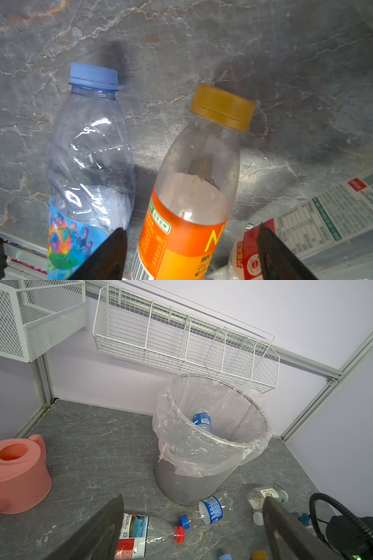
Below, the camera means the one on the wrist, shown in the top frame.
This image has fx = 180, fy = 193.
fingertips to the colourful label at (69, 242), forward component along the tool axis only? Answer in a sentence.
In the pointing direction, the distance still to close between the jaws and the colourful label at (69, 242) is 2.6 cm.
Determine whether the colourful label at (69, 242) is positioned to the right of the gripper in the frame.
No
